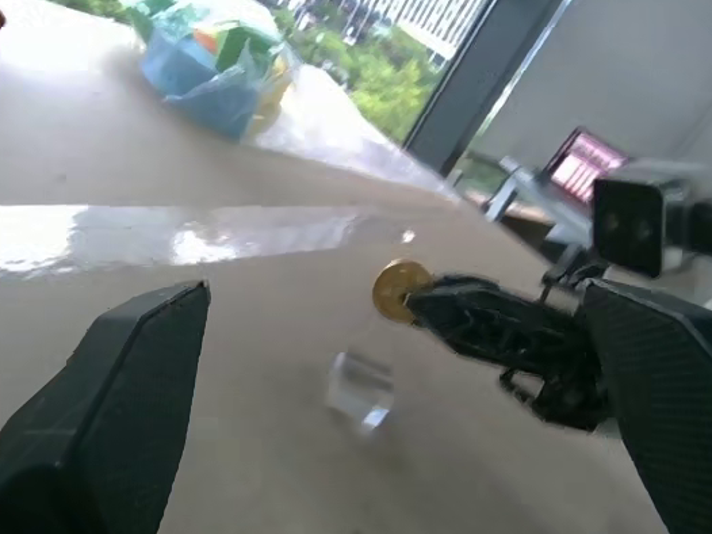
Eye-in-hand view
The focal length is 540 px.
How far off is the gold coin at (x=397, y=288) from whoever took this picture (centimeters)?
25.2 cm

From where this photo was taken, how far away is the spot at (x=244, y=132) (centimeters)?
48.6 cm

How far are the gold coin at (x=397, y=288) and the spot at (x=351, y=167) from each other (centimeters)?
38.1 cm

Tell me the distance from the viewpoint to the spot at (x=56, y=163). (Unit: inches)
12.1 in

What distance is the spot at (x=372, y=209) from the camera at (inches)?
21.4 in

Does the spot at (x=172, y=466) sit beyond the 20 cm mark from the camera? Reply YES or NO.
NO

